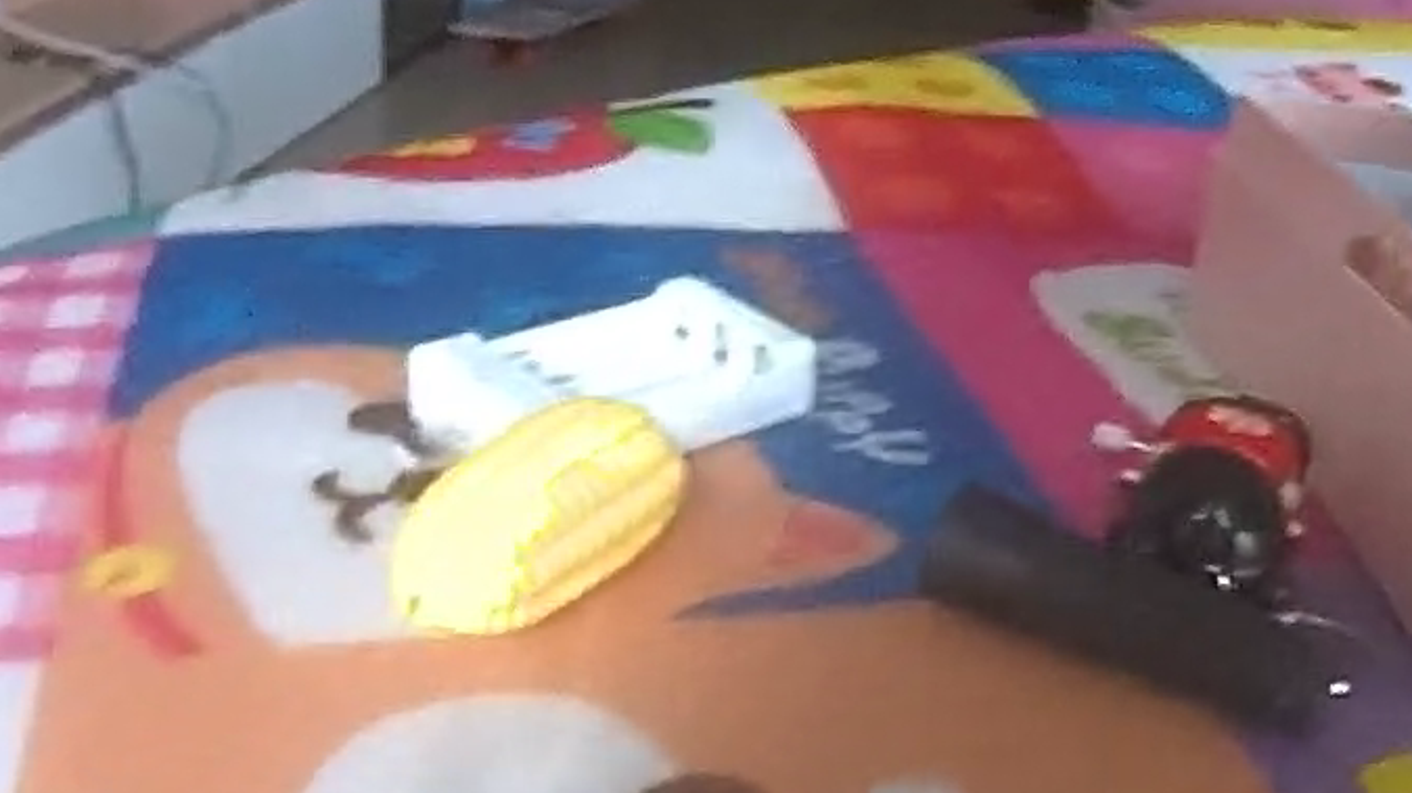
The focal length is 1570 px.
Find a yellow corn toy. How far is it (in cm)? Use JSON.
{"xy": [576, 488], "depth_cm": 25.8}
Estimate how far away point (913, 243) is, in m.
0.436
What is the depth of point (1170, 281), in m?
0.436
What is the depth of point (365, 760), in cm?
22.9
